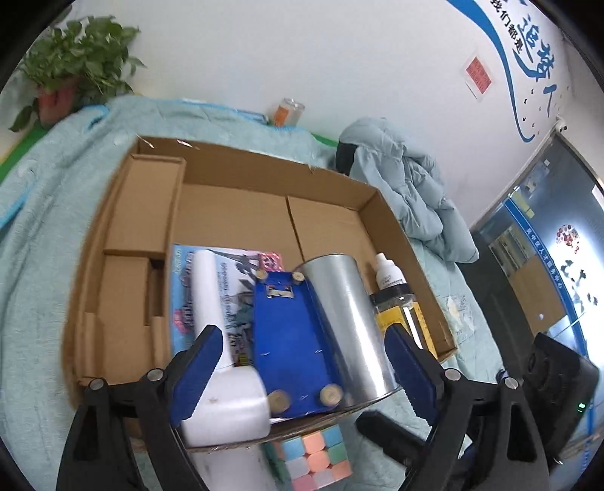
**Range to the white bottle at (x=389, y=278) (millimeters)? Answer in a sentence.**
From where the picture was taken, the white bottle at (x=389, y=278) is about 361 millimeters away.

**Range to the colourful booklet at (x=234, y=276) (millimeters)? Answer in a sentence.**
From where the picture was taken, the colourful booklet at (x=234, y=276) is about 246 millimeters away.

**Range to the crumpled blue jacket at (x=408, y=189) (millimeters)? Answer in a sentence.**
From where the picture was taken, the crumpled blue jacket at (x=408, y=189) is about 517 millimeters away.

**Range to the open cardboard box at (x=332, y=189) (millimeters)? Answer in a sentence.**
From where the picture was taken, the open cardboard box at (x=332, y=189) is about 436 millimeters away.

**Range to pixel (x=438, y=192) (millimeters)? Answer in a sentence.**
From where the picture was taken, pixel (x=438, y=192) is about 526 millimeters away.

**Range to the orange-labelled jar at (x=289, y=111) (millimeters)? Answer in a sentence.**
From where the picture was taken, the orange-labelled jar at (x=289, y=111) is about 654 millimeters away.

